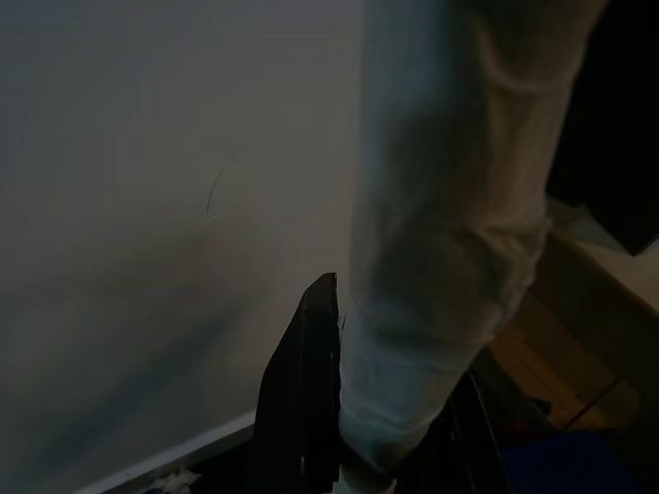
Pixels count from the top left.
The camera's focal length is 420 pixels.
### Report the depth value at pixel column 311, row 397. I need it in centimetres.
Somewhere near 6.7 cm.

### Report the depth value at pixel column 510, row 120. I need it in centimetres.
Somewhere near 4.7 cm.

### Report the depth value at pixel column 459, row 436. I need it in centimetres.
Somewhere near 6.6 cm.

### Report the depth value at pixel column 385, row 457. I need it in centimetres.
Somewhere near 6.7 cm.

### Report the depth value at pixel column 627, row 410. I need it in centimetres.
Somewhere near 83.3 cm.

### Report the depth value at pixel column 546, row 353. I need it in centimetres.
Somewhere near 87.7 cm.

